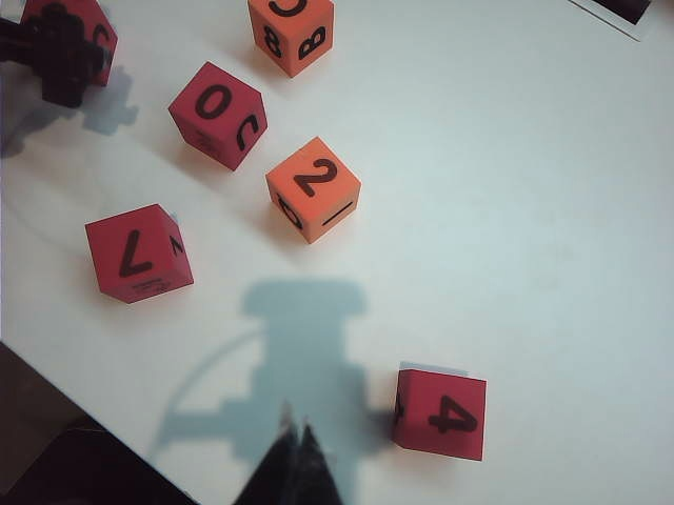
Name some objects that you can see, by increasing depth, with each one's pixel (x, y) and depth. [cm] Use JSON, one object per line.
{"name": "red cube", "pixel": [436, 412], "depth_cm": 31.1}
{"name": "red cube", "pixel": [138, 255], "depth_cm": 32.8}
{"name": "orange cube", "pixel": [313, 187], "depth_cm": 34.9}
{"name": "red cube", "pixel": [217, 114], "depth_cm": 36.2}
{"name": "orange cube", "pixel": [294, 34], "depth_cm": 38.5}

